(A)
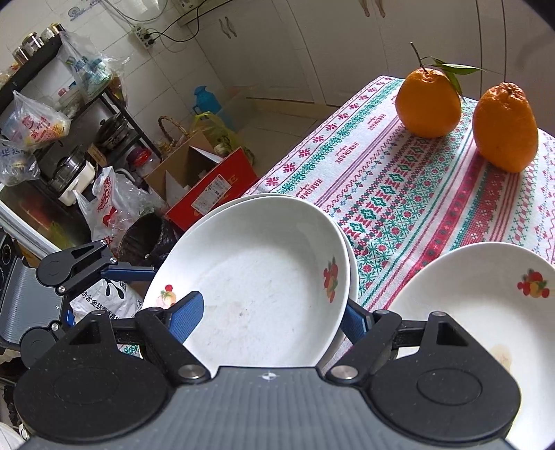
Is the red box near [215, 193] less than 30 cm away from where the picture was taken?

No.

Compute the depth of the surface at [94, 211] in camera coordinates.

From the lens, the surface at [94, 211] is about 100.9 cm away.

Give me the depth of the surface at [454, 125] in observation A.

From the lens, the surface at [454, 125] in observation A is about 21.1 cm away.

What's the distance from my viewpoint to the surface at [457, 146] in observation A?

The camera is separated from the surface at [457, 146] in observation A by 22.3 cm.

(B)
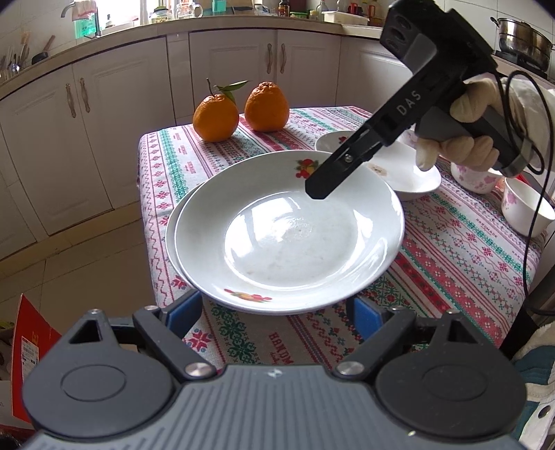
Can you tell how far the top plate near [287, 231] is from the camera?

Looking through the camera, the top plate near [287, 231] is about 21.4 cm away.

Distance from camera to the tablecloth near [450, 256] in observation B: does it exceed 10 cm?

Yes.

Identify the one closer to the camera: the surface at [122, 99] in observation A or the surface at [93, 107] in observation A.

Checking the surface at [122, 99] in observation A against the surface at [93, 107] in observation A, the one with less depth is the surface at [122, 99] in observation A.

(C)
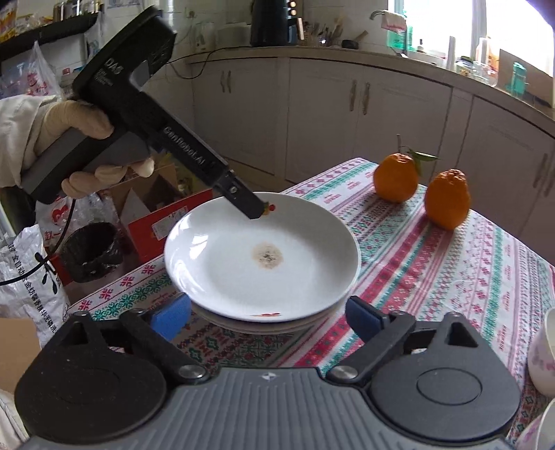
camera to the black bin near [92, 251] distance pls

The estimated depth of the black bin near [92, 251] from the camera is 83.8 cm.

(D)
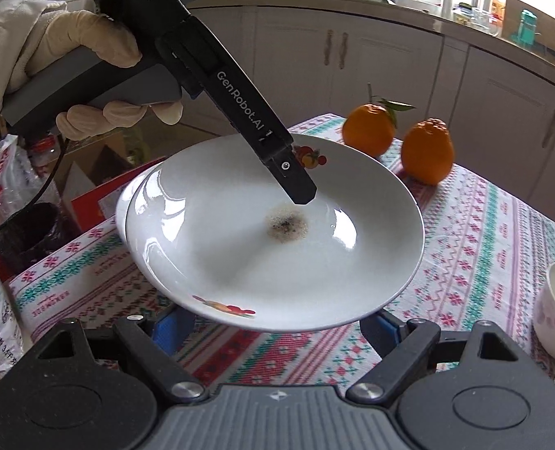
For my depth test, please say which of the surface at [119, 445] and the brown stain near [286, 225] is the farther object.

Of the surface at [119, 445] and the brown stain near [286, 225], the one with the larger depth is the brown stain near [286, 225].

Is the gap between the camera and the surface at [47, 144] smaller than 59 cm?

No.

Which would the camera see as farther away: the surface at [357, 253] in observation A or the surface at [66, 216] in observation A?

Looking at the surface at [357, 253] in observation A and the surface at [66, 216] in observation A, the one further back is the surface at [66, 216] in observation A.

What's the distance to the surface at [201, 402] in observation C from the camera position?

Judging by eye, the surface at [201, 402] in observation C is 4.5 cm from the camera.

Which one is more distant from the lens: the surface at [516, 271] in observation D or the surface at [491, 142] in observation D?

Between the surface at [491, 142] in observation D and the surface at [516, 271] in observation D, the one that lies farther from the camera is the surface at [491, 142] in observation D.

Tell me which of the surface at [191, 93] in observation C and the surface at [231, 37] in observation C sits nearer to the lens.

Comparing how far the surface at [191, 93] in observation C and the surface at [231, 37] in observation C are from the camera, the nearer is the surface at [231, 37] in observation C.

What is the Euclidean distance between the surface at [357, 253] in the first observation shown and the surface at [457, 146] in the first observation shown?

The Euclidean distance from the surface at [357, 253] in the first observation shown to the surface at [457, 146] in the first observation shown measures 18.2 cm.

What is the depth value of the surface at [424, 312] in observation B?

Judging by eye, the surface at [424, 312] in observation B is 18.2 cm from the camera.

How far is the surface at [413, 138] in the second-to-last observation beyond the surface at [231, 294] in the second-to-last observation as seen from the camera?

Along the optical axis, the surface at [413, 138] in the second-to-last observation lies beyond the surface at [231, 294] in the second-to-last observation by 62.7 cm.

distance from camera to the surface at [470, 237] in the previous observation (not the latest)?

Seen from the camera, the surface at [470, 237] in the previous observation (not the latest) lies at a depth of 33.1 cm.

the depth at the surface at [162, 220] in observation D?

Relative to the camera, the surface at [162, 220] in observation D sits at a depth of 16.7 cm.

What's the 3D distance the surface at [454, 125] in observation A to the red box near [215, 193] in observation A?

The segment joining the surface at [454, 125] in observation A and the red box near [215, 193] in observation A has a length of 69.1 cm.

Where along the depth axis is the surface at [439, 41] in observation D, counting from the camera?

The surface at [439, 41] in observation D sits 75.4 cm from the camera.

